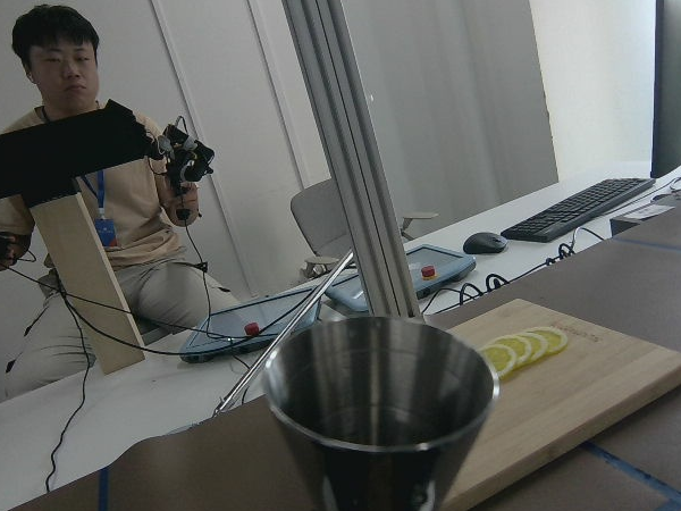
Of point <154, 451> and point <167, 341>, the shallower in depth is point <154, 451>.
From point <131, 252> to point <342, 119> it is 1148mm.
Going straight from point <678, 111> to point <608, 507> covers 858mm.
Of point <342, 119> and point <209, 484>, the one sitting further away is point <342, 119>.
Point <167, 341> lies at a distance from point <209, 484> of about 790mm.
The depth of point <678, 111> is 974mm.
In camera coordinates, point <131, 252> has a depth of 1573mm.
